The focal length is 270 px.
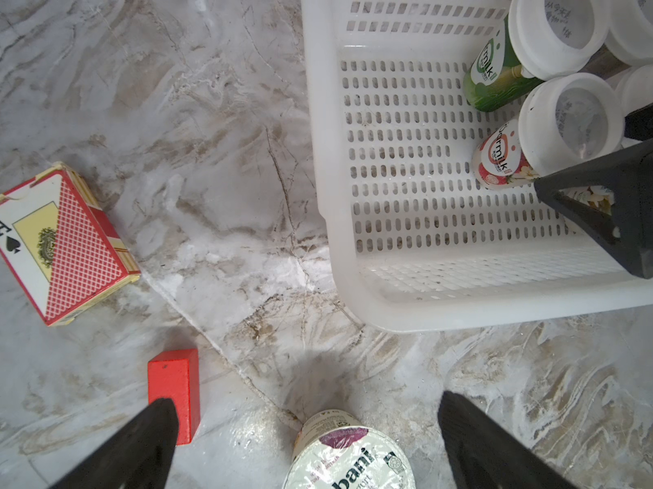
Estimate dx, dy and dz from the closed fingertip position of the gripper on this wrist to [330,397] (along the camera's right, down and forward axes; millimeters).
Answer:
(9, 71, 141)

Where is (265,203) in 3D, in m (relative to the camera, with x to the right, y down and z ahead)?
(-0.054, -0.033, 0.238)

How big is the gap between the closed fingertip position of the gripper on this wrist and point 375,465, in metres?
0.131

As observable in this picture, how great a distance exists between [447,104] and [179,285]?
0.945 feet

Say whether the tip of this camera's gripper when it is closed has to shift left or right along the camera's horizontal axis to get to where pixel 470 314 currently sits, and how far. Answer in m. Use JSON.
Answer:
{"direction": "right", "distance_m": 0.084}

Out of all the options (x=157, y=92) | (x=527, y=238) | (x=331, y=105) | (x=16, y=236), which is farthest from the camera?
(x=527, y=238)

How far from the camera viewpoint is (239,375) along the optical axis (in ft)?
0.722

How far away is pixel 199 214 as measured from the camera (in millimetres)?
225

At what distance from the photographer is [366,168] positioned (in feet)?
0.836

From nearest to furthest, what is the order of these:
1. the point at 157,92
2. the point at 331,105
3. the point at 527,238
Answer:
1. the point at 331,105
2. the point at 157,92
3. the point at 527,238

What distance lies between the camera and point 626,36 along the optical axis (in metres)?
0.213

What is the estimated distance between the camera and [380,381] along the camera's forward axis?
9.65 inches

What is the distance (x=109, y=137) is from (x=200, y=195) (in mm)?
84

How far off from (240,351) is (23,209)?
0.604ft

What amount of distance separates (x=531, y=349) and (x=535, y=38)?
0.814 feet

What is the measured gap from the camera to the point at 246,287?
8.97 inches

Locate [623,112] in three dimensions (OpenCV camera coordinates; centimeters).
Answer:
(19.7, -8.2, 20.0)

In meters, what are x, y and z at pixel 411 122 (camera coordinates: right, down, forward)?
(0.077, -0.105, 0.265)

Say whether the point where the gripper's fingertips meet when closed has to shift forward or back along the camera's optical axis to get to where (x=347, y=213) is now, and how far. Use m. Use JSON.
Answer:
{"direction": "forward", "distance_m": 0.051}

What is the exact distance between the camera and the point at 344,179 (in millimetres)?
145

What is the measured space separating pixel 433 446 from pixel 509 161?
0.239m

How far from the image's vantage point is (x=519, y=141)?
0.208 metres

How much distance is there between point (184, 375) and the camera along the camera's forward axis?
186 millimetres

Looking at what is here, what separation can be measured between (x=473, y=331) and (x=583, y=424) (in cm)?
14.8

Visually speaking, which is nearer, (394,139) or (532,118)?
(532,118)

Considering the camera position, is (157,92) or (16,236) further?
(157,92)

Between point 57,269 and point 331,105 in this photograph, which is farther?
point 57,269
